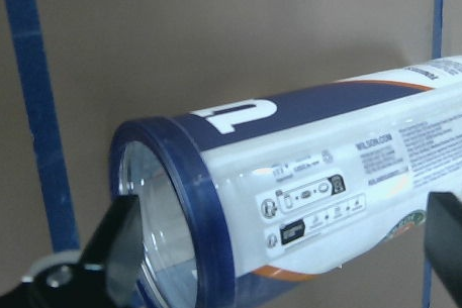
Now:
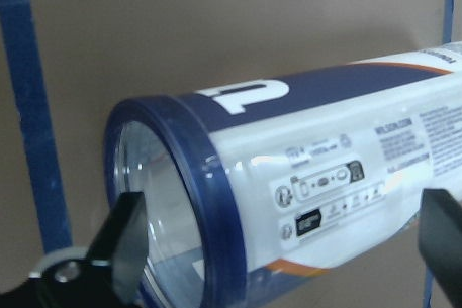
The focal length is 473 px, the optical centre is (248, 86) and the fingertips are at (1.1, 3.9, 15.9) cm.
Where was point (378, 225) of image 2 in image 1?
[361, 234]
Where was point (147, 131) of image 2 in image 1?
[147, 150]
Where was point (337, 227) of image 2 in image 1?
[320, 236]
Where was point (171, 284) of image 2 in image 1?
[171, 289]
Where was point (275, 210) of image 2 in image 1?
[260, 221]
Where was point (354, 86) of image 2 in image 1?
[338, 104]
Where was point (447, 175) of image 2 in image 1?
[427, 186]
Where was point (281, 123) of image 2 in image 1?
[267, 141]
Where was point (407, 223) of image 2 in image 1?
[391, 232]
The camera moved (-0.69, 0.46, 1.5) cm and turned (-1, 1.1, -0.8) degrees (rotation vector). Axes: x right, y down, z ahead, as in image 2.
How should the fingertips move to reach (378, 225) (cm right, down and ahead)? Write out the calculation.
Match in image 1: (361, 234)
Lens distortion: small
Corrected for the turn = (361, 234) rotated by (1, -1.1, 0.8) degrees = (349, 226)
Shift in x = 349 − 378 = -29 px
Pixels from centre = 349 − 248 = 101 px
Depth = (focal length × move right − pixels from centre × move ahead) ÷ shift = (473 × (-0.69) − 101 × 1.5) ÷ (-29) = (-326.37 − 151.5) ÷ (-29) = -477.87 ÷ (-29) = 16.5 cm
Right of the camera = (x − centre x) × depth ÷ focal length = (378 − 248) × 16.5 ÷ 473 = 4.5 cm
Down from the camera = (y − centre y) × depth ÷ focal length = (225 − 86) × 16.5 ÷ 473 = 4.8 cm
Offset = (right, down, depth) − fingertips = (4.5, 4.8, 16.5) − (1.1, 3.9, 15.9) = (3.4, 0.9, 0.6) cm
Would closing now pinch that exact spot? maybe
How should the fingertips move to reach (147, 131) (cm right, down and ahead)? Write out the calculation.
Match in image 1: (147, 150)
Lens distortion: small
Corrected for the turn = (147, 150) rotated by (1, -1.1, 0.8) degrees = (137, 140)
Shift in x = 137 − 147 = -10 px
Pixels from centre = 137 − 248 = -111 px
Depth = (focal length × move right − pixels from centre × move ahead) ÷ shift = (473 × (-0.69) − (-111) × 1.5) ÷ (-10) = (-326.37 − (-166.5)) ÷ (-10) = -159.87 ÷ (-10) = 16.0 cm
Right of the camera = (x − centre x) × depth ÷ focal length = (147 − 248) × 16.0 ÷ 473 = -3.4 cm
Down from the camera = (y − centre y) × depth ÷ focal length = (131 − 86) × 16.0 ÷ 473 = 1.5 cm
Offset = (right, down, depth) − fingertips = (-3.4, 1.5, 16.0) − (1.1, 3.9, 15.9) = (-4.5, -2.4, 0.1) cm
Would closing now pinch that exact spot? no
